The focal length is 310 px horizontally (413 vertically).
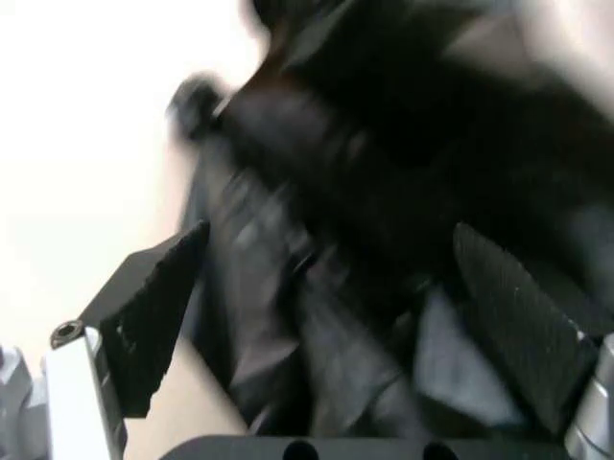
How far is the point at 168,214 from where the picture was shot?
28.3 cm

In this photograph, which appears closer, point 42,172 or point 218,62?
point 42,172

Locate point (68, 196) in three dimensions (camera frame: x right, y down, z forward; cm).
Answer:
(-20.1, -2.2, 26.3)

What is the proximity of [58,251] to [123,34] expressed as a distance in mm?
185

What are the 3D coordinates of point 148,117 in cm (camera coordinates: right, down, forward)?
(-15.4, -8.4, 30.6)

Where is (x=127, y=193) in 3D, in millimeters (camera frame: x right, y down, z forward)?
(-159, -25, 278)

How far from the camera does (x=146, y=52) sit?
1.072ft

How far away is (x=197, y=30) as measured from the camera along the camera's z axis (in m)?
0.355

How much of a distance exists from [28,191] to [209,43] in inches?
8.11

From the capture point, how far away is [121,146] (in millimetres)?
289

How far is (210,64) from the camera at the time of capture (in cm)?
34.6

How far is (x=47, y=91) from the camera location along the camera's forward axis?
0.934 feet

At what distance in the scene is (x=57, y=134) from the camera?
0.904 feet

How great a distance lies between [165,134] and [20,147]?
114 millimetres

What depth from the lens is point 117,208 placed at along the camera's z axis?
27.2 cm

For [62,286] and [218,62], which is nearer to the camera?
[62,286]

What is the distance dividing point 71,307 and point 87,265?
0.086ft

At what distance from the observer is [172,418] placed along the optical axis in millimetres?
238

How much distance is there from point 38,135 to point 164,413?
212mm

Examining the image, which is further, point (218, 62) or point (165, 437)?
point (218, 62)

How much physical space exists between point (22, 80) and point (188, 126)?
145 mm
